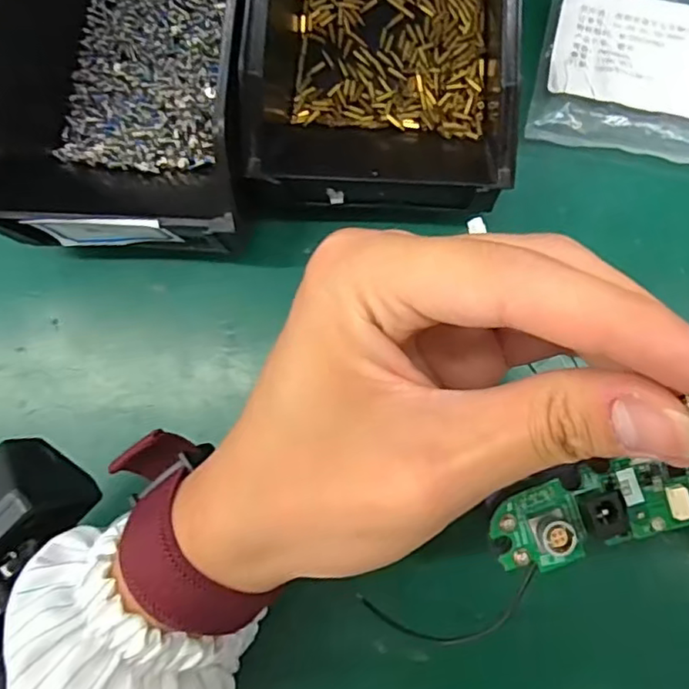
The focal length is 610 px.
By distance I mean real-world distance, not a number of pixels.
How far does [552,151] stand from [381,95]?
0.085 meters

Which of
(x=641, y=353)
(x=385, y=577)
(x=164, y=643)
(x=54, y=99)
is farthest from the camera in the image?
(x=54, y=99)

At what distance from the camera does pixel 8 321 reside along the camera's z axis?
0.289 m

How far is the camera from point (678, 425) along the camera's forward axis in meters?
0.111

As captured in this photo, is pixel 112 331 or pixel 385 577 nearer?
pixel 385 577

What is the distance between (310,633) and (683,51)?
0.307 metres

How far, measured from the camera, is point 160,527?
0.179 metres

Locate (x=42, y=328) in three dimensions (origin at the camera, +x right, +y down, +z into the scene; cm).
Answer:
(-13.0, -0.9, 28.8)

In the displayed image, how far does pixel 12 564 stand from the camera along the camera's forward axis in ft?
0.661

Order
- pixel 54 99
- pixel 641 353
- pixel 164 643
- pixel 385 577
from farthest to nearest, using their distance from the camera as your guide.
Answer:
pixel 54 99 > pixel 385 577 > pixel 164 643 > pixel 641 353

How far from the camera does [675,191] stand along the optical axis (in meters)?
0.263

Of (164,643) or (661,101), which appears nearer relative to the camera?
(164,643)

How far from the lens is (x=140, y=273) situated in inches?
11.09

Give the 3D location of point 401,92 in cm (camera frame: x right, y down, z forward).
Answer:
(2.8, -12.0, 28.0)

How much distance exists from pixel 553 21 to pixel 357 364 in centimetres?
23.2

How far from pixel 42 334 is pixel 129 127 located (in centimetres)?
9.9

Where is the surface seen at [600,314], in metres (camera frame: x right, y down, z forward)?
(0.049, -0.006, 0.112)

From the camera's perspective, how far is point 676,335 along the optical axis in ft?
0.348

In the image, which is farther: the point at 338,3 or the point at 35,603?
the point at 338,3

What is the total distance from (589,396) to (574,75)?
0.210 metres

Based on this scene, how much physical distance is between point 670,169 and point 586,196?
42 millimetres

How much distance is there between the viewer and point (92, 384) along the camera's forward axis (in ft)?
0.938

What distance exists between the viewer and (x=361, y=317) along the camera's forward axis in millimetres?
140
